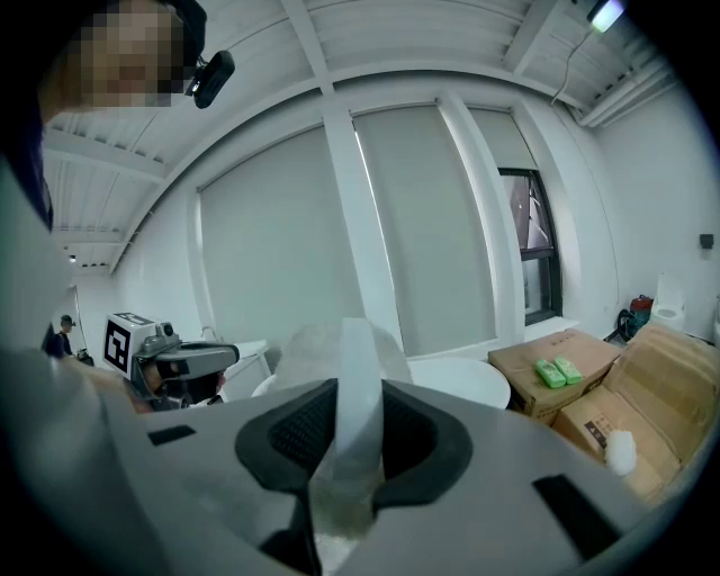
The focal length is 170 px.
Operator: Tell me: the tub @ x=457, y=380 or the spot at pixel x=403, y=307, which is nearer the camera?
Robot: the tub @ x=457, y=380
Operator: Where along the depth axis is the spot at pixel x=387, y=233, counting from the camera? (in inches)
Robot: 44.3in
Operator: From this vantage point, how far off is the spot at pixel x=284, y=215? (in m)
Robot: 1.163m
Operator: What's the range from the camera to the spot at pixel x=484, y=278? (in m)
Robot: 1.087m
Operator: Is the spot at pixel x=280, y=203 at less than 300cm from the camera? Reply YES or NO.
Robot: YES
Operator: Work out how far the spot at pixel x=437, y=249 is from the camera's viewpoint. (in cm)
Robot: 110.6cm
